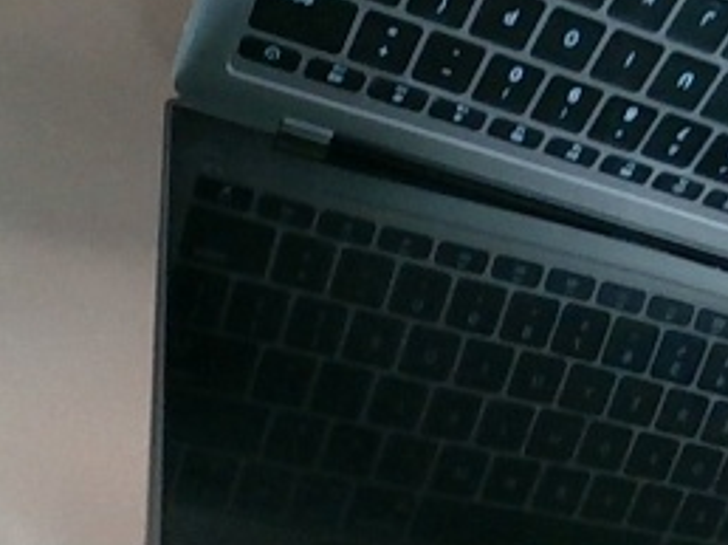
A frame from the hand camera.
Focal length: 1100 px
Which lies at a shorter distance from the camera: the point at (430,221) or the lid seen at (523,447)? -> lid seen at (523,447)
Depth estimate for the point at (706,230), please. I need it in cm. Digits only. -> 34.8
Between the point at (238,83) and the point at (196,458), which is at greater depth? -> point at (238,83)
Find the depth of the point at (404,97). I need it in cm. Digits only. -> 30.9
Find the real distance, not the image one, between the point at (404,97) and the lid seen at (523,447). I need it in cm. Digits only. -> 12.8
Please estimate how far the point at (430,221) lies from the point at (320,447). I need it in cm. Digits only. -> 12.4
